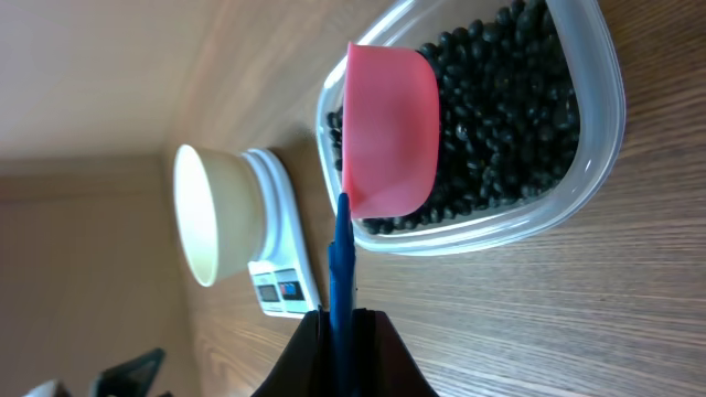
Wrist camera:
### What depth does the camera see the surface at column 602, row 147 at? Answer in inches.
4.4 inches

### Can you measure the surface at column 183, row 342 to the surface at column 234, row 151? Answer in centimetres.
77.7 centimetres

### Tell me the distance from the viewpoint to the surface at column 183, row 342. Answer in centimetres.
106.9 centimetres

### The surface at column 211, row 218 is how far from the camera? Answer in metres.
0.499 metres

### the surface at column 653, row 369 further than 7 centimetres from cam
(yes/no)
Yes

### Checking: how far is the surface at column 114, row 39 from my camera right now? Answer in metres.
0.572 metres

